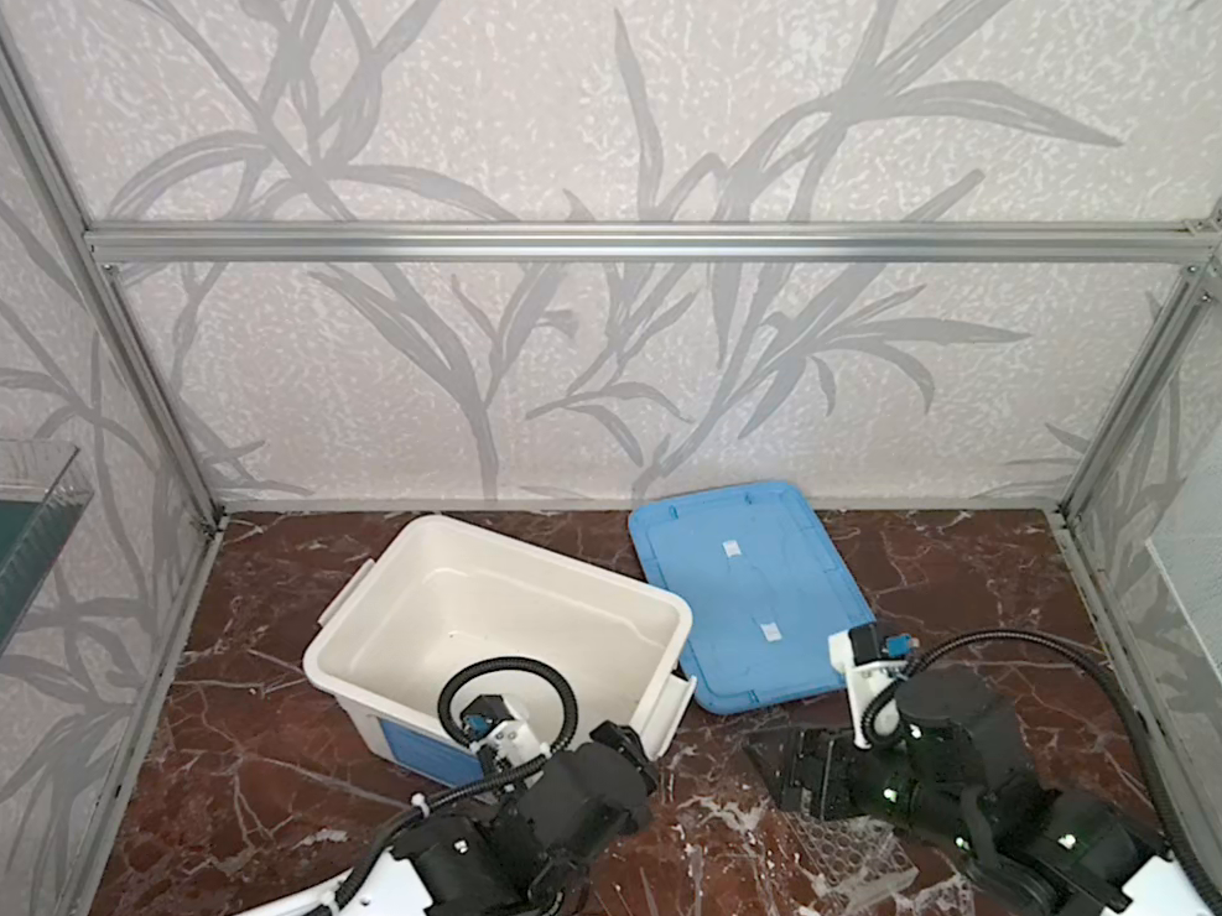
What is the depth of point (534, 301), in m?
1.045
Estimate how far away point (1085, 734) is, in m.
1.018
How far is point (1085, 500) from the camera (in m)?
1.246
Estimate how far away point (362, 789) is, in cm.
97.1
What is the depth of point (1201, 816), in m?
1.004
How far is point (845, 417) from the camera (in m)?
1.184
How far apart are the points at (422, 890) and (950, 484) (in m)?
0.995
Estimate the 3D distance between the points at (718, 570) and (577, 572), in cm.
29.0
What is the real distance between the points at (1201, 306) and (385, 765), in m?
1.028
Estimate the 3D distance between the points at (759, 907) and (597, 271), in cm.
69.9
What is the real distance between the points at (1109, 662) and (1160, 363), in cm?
35.7
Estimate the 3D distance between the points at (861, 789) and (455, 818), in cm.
29.4
